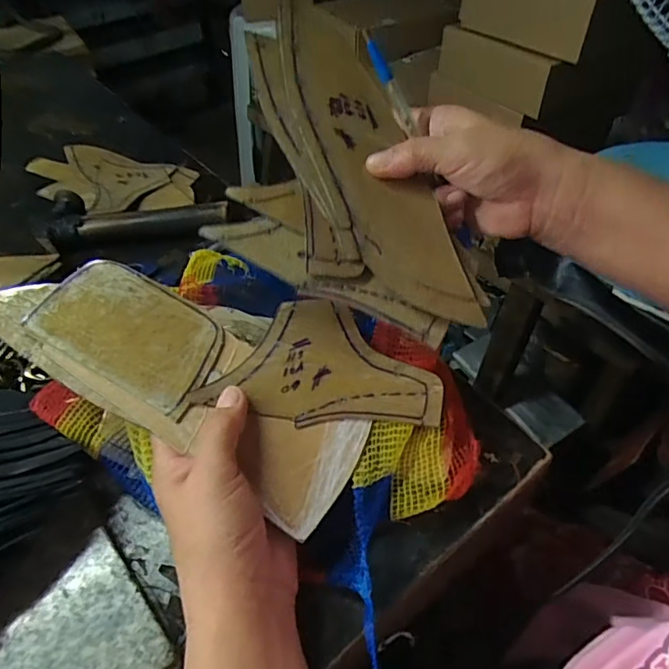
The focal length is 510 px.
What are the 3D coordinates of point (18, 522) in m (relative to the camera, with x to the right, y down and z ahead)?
(-0.161, 0.096, 0.261)

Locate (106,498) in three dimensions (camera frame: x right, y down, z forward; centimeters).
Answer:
(-14.4, 10.3, 32.3)

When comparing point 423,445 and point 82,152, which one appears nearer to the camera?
point 423,445

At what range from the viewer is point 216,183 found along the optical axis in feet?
1.854

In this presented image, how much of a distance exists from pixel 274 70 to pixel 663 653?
41.7cm

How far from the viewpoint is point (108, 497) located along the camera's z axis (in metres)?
0.323

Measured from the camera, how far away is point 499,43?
74.2cm

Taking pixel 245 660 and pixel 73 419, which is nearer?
pixel 245 660

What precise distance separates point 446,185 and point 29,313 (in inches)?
10.18

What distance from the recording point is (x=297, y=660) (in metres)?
0.237

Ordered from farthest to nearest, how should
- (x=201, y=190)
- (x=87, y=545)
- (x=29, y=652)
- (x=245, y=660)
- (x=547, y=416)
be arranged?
(x=547, y=416), (x=201, y=190), (x=87, y=545), (x=29, y=652), (x=245, y=660)

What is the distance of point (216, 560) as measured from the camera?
0.232 m

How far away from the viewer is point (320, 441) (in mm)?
288

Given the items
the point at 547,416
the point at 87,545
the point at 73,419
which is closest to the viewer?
the point at 87,545

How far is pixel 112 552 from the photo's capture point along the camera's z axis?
277 mm

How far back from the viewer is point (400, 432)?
0.968 feet

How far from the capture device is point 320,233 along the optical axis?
0.970ft

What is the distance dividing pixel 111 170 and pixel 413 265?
0.436 m

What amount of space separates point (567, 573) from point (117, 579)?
0.415 m

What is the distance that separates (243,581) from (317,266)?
0.163 meters

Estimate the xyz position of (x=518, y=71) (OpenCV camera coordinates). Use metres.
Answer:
(0.271, -0.388, 0.754)

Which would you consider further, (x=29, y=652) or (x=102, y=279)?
(x=102, y=279)

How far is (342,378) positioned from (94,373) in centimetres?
14.0
